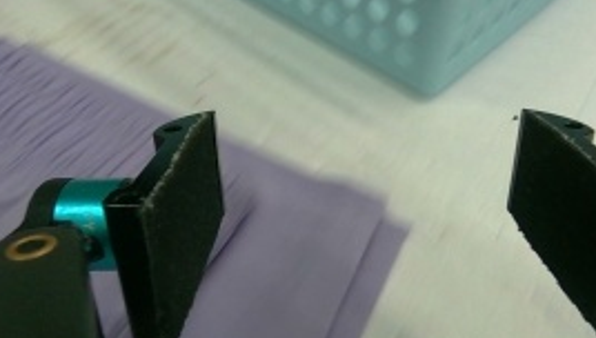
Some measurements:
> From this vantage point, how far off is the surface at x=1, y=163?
approx. 18.5 cm
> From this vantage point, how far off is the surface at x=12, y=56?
approx. 21.9 cm
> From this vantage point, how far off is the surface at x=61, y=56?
approx. 25.7 cm
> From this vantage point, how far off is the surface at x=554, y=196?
approx. 9.2 cm
